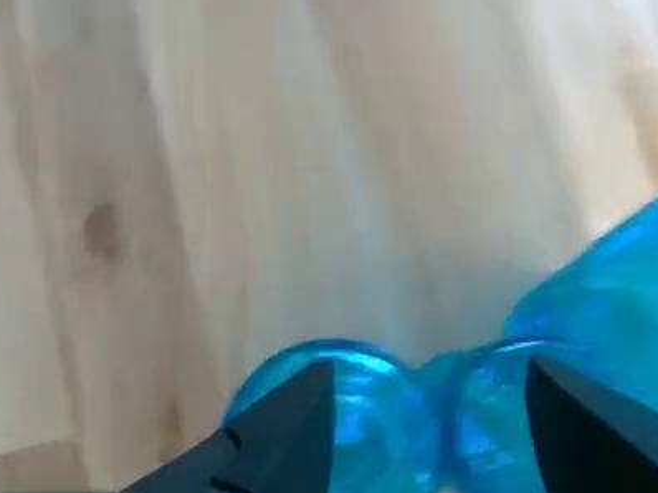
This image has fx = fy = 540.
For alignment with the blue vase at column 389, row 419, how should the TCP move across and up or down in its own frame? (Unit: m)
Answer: Left: 0.008 m and down: 0.038 m
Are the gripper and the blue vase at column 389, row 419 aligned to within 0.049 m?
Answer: Yes
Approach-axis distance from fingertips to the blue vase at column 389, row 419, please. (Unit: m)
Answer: About 0.042 m
